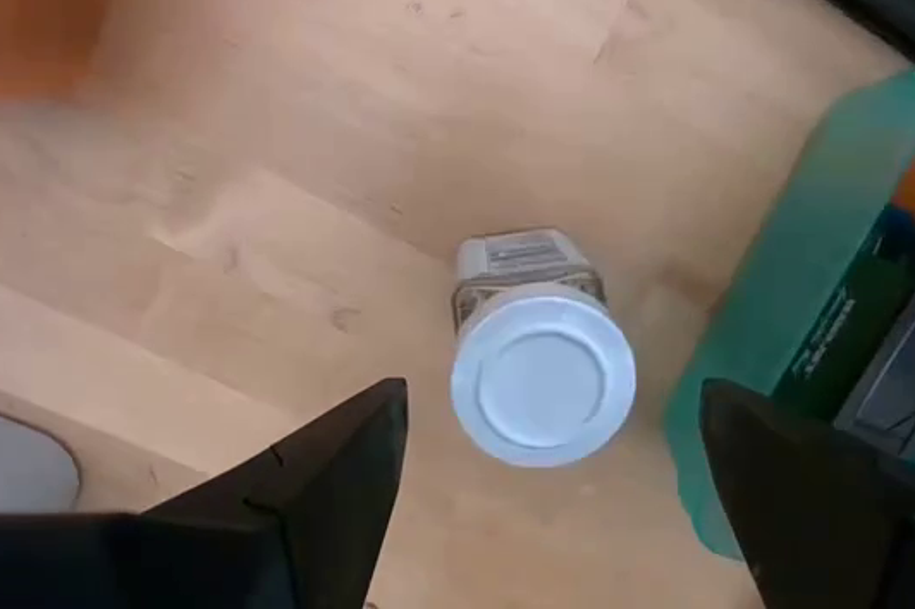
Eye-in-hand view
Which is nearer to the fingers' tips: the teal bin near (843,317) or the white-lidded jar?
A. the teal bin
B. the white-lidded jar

B

